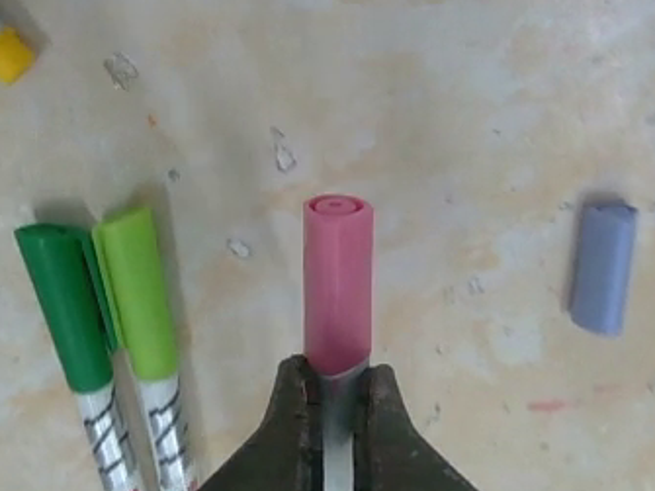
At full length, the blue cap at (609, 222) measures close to 3.2 cm.
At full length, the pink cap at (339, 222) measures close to 3.2 cm.
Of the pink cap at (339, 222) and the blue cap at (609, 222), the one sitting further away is the blue cap.
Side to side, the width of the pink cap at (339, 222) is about 1.1 cm.
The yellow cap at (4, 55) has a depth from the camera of 15.2 cm.
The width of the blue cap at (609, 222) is 1.2 cm.
